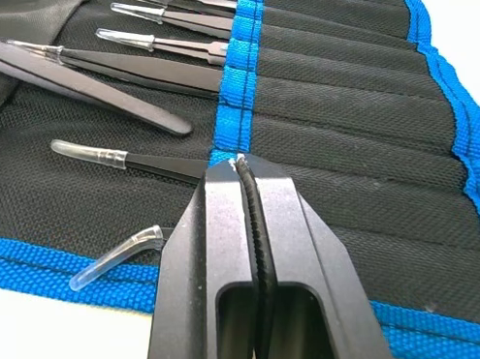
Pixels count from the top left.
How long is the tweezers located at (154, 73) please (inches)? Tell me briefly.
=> I'd put the tweezers located at (154, 73) at 3.2 inches.
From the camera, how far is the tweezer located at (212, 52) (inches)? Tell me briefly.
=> Roughly 6.4 inches from the viewpoint.
